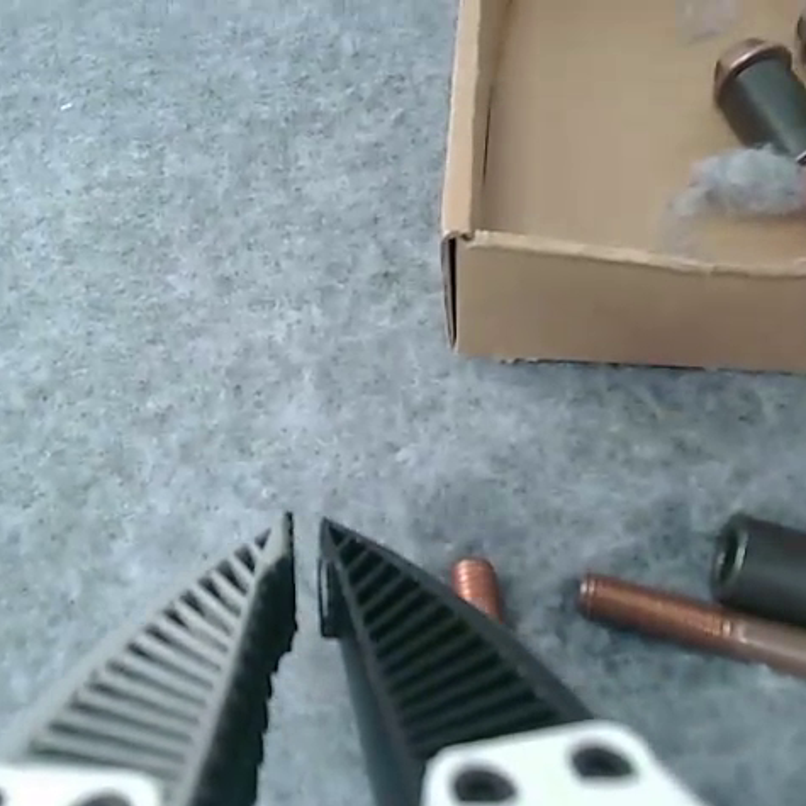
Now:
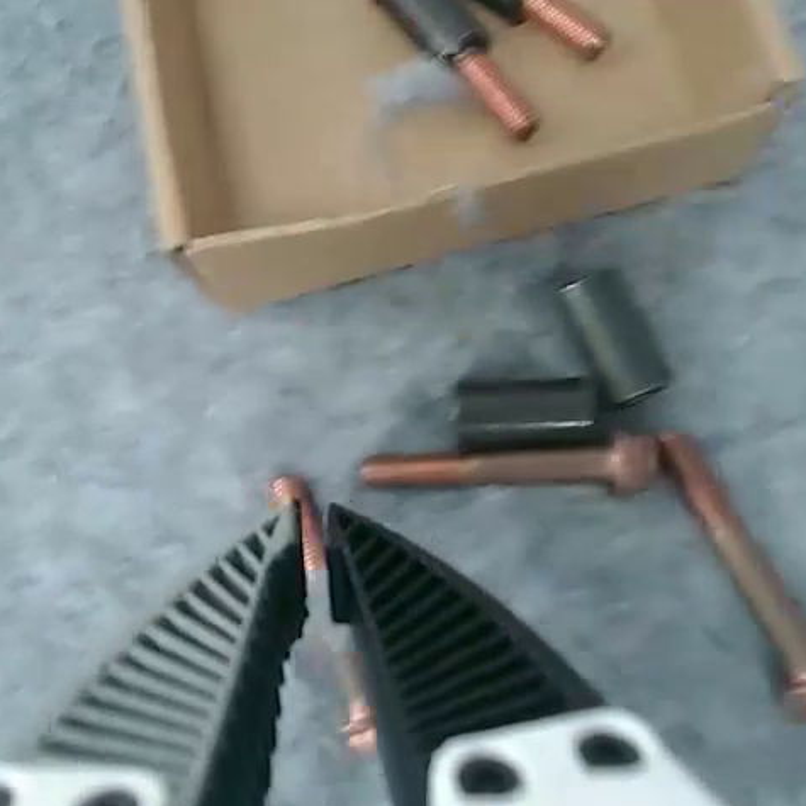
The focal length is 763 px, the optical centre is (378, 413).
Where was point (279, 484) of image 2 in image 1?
[464, 566]
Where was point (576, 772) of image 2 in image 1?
on the gripper
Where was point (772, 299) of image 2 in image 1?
out of view
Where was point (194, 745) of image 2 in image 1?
on the gripper
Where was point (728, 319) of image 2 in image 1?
out of view
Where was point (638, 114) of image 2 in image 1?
out of view
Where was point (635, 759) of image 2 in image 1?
on the gripper
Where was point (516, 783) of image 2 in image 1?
on the gripper
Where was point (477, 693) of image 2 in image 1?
on the gripper
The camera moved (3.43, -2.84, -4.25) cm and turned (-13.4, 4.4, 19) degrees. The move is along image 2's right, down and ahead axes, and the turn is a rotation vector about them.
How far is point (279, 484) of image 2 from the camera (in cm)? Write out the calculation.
Match in image 1: (464, 566)
Lens distortion: small
Corrected for the turn = (464, 566) rotated by (13.4, -4.4, -19) degrees = (420, 362)
Parallax in x = 420 − 279 = 141 px
Pixels from centre = 420 − 378 = 42 px
Depth = (focal length × move right − pixels from centre × move ahead) / parallax = (763 × 3.43 − 42 × (-4.25)) / 141 = (2617.09 − (-178.5)) / 141 = 2795.59 / 141 = 19.8 cm
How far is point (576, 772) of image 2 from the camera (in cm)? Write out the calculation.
Match in image 1: it moves with the camera, so can't triangulate
Depth by eye ≈ 7.1 cm
